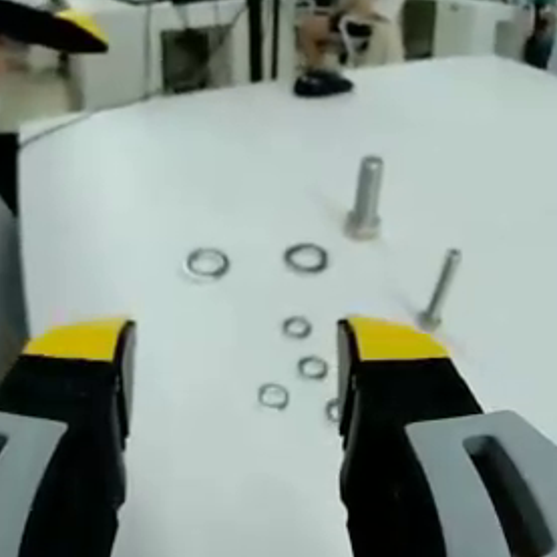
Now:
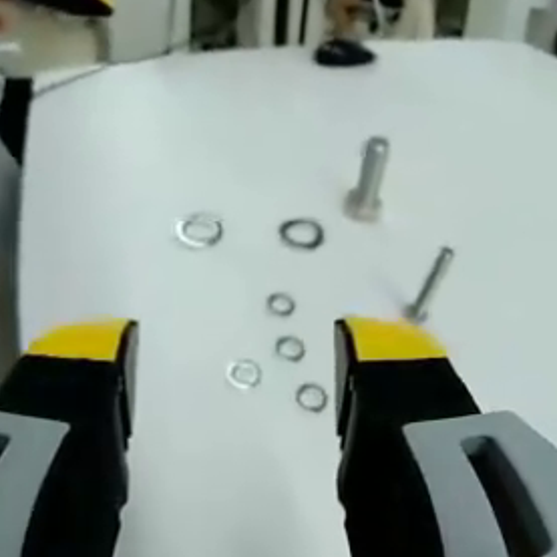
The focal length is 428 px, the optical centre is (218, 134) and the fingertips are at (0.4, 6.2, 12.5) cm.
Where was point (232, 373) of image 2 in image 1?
[246, 397]
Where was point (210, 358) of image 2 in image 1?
[224, 384]
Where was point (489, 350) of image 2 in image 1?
[501, 359]
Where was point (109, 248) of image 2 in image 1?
[115, 288]
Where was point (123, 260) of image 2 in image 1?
[131, 299]
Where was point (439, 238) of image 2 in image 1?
[444, 243]
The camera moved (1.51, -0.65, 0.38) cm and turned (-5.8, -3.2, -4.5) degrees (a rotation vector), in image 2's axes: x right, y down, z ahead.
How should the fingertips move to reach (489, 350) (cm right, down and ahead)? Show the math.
In image 1: (501, 359)
Lens distortion: too large to triangulate
Estimated depth ≈ 20.5 cm
Right of the camera ≈ 17.2 cm
Down from the camera ≈ 13.7 cm
Offset = (right, down, depth) − fingertips = (17.2, 13.7, 20.5) − (0.4, 6.2, 12.5) = (16.8, 7.5, 8.0) cm
Between the fingers? no
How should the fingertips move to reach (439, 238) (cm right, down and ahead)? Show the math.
In image 1: (444, 243)
Lens distortion: too large to triangulate
Estimated depth ≈ 30.1 cm
Right of the camera ≈ 17.6 cm
Down from the camera ≈ 8.3 cm
Offset = (right, down, depth) − fingertips = (17.6, 8.3, 30.1) − (0.4, 6.2, 12.5) = (17.2, 2.1, 17.6) cm
Between the fingers? no
